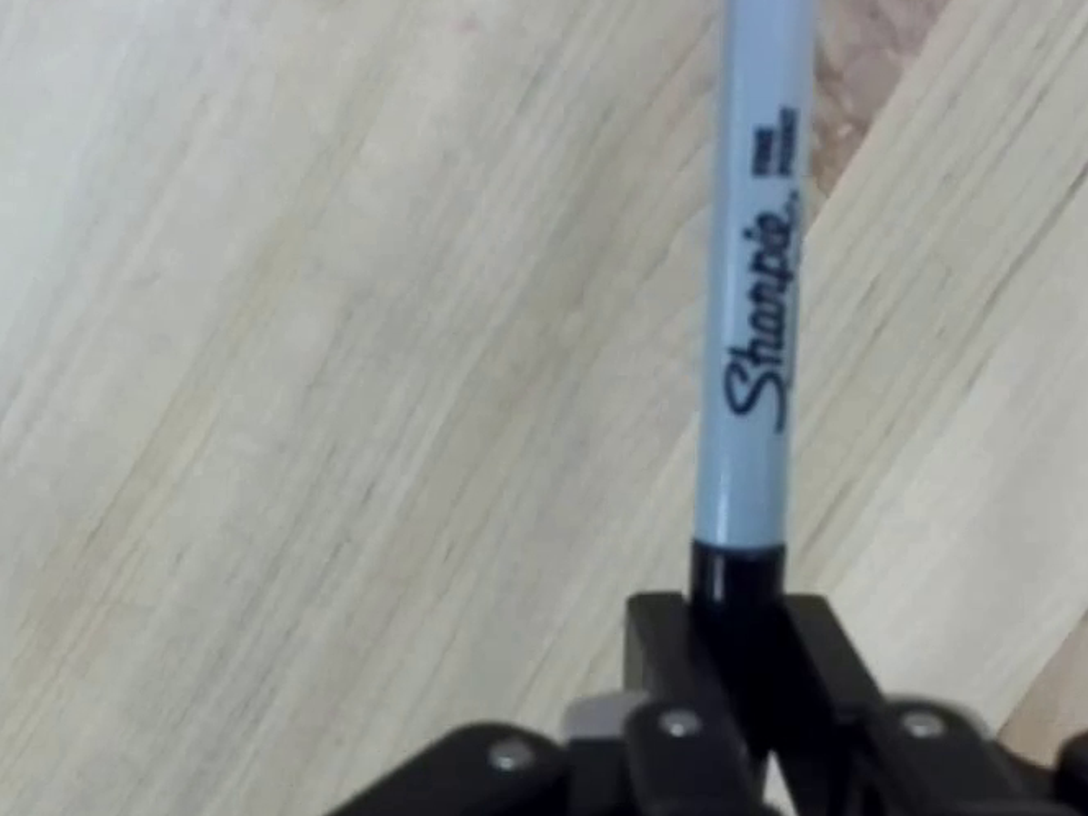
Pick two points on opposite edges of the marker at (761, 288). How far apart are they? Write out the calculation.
Physical span: about 1.1 cm
Edge pixels: (709, 286), (797, 290)
Span in pixels = sqrt((797 - 709)^2 + (290 - 286)^2) = 88 px
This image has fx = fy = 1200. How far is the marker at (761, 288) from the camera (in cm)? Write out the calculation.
Distance = focal length * physical span / span in pixels = 1200 * 1.1 / 88 = 15.0 cm
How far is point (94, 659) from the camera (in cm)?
26.8
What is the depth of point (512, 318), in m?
0.243
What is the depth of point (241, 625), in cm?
26.2
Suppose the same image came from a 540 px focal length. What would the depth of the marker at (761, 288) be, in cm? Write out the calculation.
Distance = focal length * physical span / span in pixels = 540 * 1.1 / 88 = 6.8 cm
